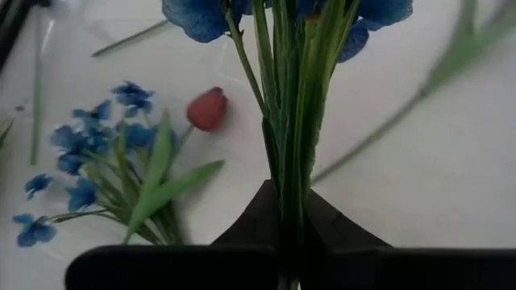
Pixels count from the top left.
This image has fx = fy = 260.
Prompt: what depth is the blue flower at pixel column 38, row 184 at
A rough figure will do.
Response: The blue flower at pixel column 38, row 184 sits about 0.32 m away.

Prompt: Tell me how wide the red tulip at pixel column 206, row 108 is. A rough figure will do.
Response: About 0.04 m, judging by the image.

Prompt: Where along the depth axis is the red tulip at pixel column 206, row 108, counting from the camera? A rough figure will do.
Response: 0.25 m.

